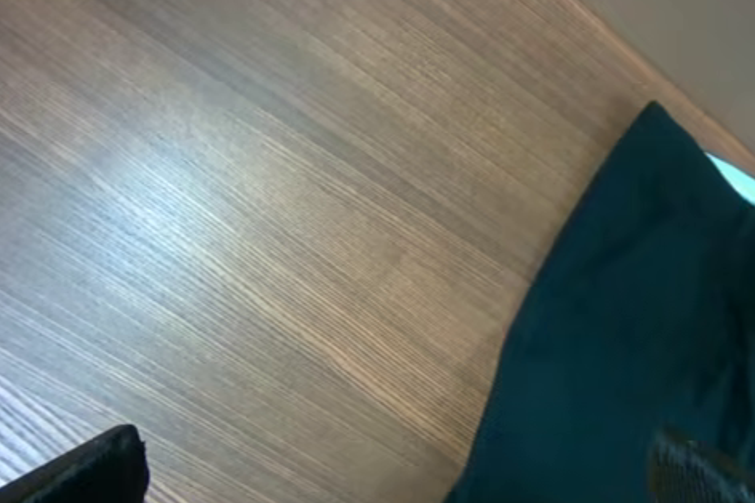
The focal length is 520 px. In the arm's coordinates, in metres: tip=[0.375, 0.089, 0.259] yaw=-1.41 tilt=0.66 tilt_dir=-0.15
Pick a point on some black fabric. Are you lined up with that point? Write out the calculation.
Black fabric: pixel (682, 330)
Spot straight below the gripper: (307, 380)
Offset right in the picture ≈ 0.293 m
Offset up in the picture ≈ 0.040 m
Picture right, in the arm's axes = (cos(yaw), sin(yaw)) = (cos(-1.41), sin(-1.41)) = (0.160, -0.987)
Picture up, in the arm's axes = (-sin(yaw), cos(yaw)) = (0.987, 0.160)
Move = offset right * picture right + offset up * picture up = 0.293 * (0.160, -0.987) + 0.040 * (0.987, 0.160) = (0.086, -0.283) m
Goal = tip + move = (0.375, 0.089) + (0.086, -0.283) = (0.461, -0.194) m
Distance to move = sqrt(0.086^2 + (-0.283)^2) = 0.296 m
Lined up (within 0.02 m)? 0.296 >= 0.02, so no
